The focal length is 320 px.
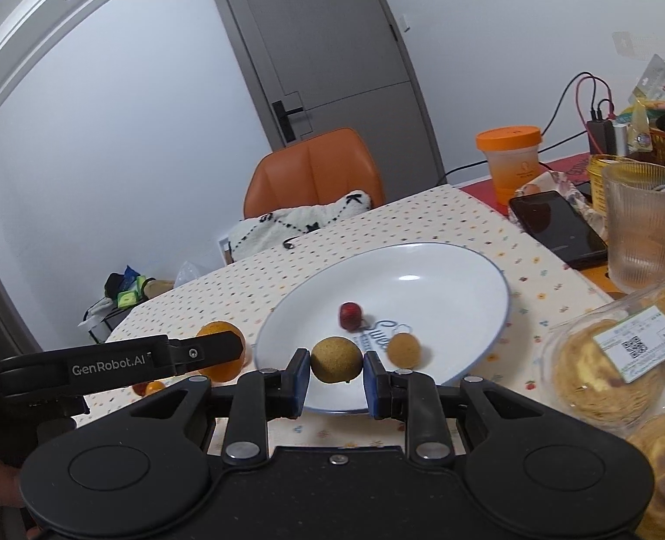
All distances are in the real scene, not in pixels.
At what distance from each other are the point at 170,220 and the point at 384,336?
1839 millimetres

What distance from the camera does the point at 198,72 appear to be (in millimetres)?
1441

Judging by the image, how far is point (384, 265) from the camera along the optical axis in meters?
0.33

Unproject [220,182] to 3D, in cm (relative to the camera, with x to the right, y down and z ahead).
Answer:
(-63.4, -49.7, 171.2)

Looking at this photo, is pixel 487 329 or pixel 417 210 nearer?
pixel 487 329

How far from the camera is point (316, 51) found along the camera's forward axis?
4.793 feet

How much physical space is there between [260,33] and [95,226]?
5.074ft

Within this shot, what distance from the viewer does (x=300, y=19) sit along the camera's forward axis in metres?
1.37

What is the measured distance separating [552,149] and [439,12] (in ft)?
2.48

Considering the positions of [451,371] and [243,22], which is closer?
[451,371]

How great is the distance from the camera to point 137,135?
1.53 metres

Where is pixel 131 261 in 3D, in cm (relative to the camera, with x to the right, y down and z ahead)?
(-130.3, -6.2, 182.2)

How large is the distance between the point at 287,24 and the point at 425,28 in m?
0.73

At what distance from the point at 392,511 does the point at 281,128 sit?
1794mm

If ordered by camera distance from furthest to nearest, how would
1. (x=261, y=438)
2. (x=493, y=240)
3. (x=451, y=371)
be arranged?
(x=493, y=240) > (x=451, y=371) > (x=261, y=438)

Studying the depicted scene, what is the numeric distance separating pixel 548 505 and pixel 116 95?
2187mm

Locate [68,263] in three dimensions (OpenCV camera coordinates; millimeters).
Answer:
(-1895, -59, 1758)

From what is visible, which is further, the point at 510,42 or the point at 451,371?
the point at 510,42

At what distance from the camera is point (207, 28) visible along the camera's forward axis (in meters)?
1.33

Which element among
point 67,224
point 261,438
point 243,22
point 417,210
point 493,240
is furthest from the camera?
point 67,224

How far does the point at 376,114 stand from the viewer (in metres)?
1.64

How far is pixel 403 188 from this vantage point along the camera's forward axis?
1824 mm

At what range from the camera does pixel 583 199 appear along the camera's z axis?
0.991 ft
